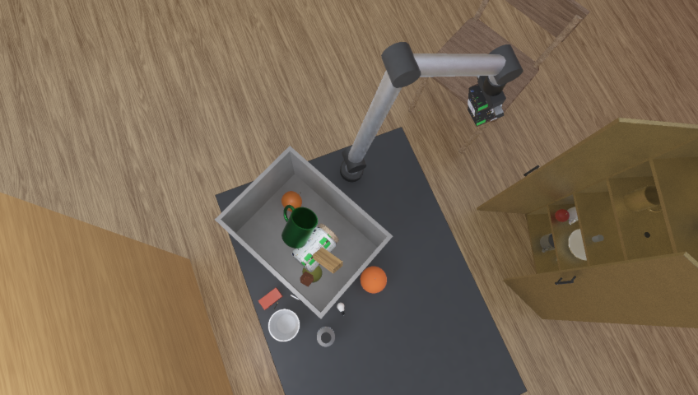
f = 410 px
From where this photo was taken, how far away is the bottle at (325, 336)? Reply in plain English. In this image, the depth of the bottle at (325, 336) is roughly 3.9ft.
distance camera the mug at (303, 220)
Reply in plain English. Looking through the camera, the mug at (303, 220) is about 4.0ft away.
Camera-to-block at (328, 260) range? Reply in plain English. From the viewpoint of this photo, the block at (328, 260) is 3.9ft away.
Roughly how far is the point at (187, 12) from the bottle at (325, 336) in the actual scene? Reply in plain English. The distance separating the point at (187, 12) and the bottle at (325, 336) is roughly 7.3ft.
Report the depth value at the point at (450, 164). Reply in plain English. In camera coordinates, the point at (450, 164) has a depth of 7.8ft.
How far into the scene is the point at (268, 206), counting from the camera? Reply in plain English. The z-distance from the camera to the point at (268, 206) is 4.5ft.
